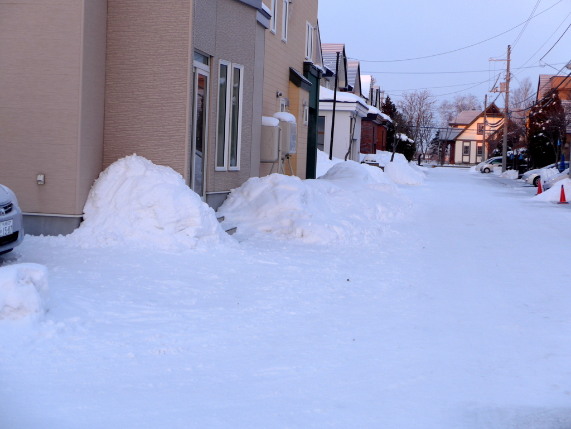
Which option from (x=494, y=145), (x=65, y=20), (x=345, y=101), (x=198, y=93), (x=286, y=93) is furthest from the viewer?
(x=494, y=145)

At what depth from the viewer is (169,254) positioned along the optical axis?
7441mm

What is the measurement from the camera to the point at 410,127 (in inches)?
2329

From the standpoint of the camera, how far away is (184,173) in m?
8.94

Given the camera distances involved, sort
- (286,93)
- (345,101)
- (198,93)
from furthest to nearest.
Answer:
(345,101) > (286,93) > (198,93)

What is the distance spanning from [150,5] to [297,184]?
4.21 metres

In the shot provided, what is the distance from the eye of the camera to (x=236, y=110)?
1145 cm

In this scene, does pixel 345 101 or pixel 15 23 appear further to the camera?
pixel 345 101

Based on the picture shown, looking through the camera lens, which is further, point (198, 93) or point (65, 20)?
point (198, 93)

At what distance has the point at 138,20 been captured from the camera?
885 centimetres

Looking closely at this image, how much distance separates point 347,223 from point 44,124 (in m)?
5.30

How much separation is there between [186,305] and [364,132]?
121ft

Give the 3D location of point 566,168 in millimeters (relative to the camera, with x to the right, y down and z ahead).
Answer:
(14424, -2330, 30188)

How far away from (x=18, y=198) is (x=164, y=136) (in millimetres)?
2238

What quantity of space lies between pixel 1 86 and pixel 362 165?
1702 centimetres

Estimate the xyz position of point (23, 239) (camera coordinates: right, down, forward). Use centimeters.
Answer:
(-294, 28, 659)

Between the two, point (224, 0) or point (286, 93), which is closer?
point (224, 0)

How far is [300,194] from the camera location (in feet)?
36.1

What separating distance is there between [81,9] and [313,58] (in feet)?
43.3

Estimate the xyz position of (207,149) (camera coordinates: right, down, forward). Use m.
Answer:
(-1.39, -1.14, 10.46)

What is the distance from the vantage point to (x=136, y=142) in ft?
29.5

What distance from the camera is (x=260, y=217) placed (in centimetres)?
1051

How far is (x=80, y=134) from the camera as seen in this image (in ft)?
26.6
